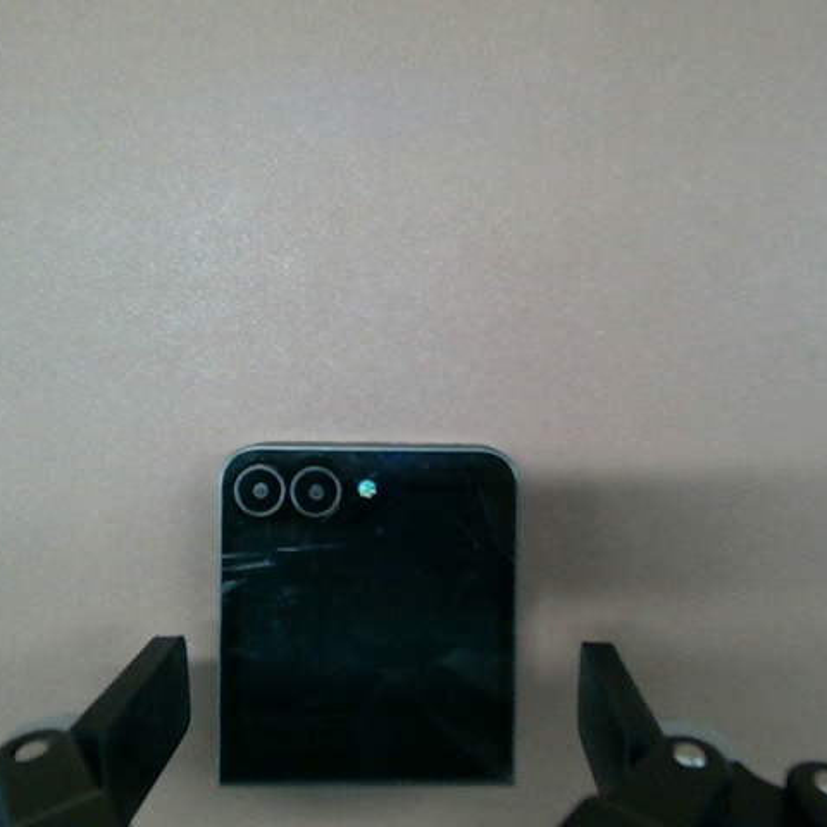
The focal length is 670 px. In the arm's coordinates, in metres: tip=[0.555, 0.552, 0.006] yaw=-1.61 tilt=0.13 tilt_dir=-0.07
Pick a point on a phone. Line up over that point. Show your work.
Phone: at (369, 650)
Spot straight below the gripper: (389, 658)
Error right in the image ≈ -0.005 m
Error up in the image ≈ 0.002 m
Image right, in the arm's axes = (cos(yaw), sin(yaw)) = (cos(-1.61), sin(-1.61)) = (-0.039, -0.999)
Image up, in the arm's axes = (-sin(yaw), cos(yaw)) = (0.999, -0.039)
Move = error right * image right + error up * image up = -0.005 * (-0.039, -0.999) + 0.002 * (0.999, -0.039) = (0.002, 0.005) m
New position = tip + move = (0.555, 0.552) + (0.002, 0.005) = (0.557, 0.557) m
Length of the move = sqrt(0.002^2 + 0.005^2) = 0.005 m
Lined up before moving (within 0.02 m)? 0.005 < 0.02, so yes
